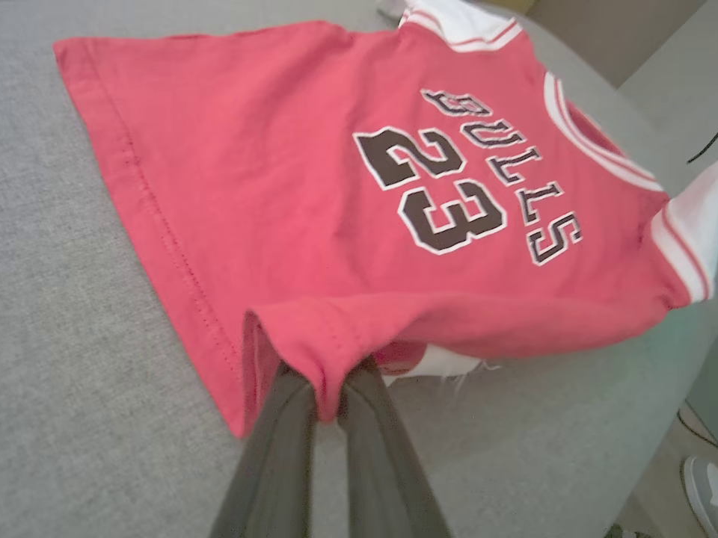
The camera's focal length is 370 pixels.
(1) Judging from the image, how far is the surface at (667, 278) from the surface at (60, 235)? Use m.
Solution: About 0.348 metres.
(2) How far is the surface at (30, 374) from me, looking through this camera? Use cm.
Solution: About 11.5 centimetres.
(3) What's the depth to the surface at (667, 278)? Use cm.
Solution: About 25.3 centimetres.
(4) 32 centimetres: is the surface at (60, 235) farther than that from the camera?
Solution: No.
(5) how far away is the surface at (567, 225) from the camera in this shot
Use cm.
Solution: About 27.6 centimetres.
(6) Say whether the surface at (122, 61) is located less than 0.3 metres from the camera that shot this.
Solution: Yes.
